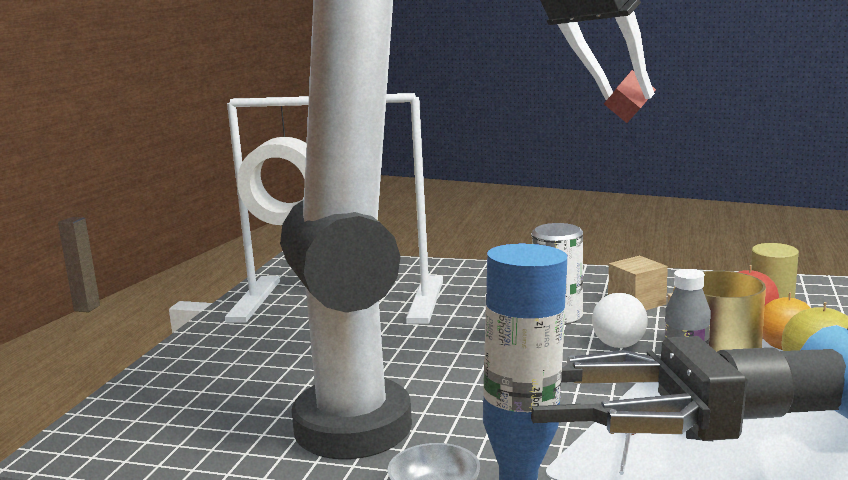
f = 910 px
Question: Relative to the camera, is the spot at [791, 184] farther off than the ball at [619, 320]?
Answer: yes

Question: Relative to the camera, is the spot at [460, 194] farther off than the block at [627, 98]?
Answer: yes

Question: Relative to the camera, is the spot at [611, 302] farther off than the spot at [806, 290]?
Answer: no

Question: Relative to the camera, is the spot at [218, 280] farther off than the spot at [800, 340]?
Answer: yes

